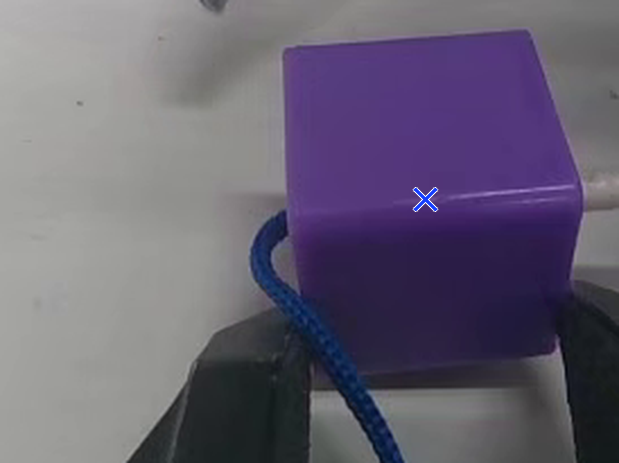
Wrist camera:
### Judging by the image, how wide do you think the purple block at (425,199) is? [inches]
Approximately 1.1 inches.

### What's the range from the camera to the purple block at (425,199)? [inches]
Approximately 3.5 inches.

